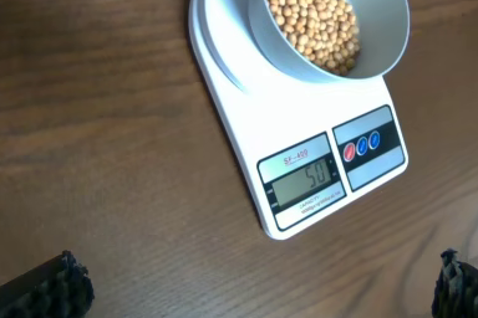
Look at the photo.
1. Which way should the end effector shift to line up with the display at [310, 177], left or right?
right
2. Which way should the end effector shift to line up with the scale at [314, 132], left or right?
right
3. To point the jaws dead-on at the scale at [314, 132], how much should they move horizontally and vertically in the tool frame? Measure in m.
right by 0.038 meters / down by 0.061 meters
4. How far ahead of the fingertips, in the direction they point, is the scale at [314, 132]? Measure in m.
0.216 meters
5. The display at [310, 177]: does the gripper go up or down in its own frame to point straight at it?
down
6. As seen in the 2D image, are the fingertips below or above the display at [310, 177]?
below
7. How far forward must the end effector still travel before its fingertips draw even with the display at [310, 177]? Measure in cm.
19.7 centimeters
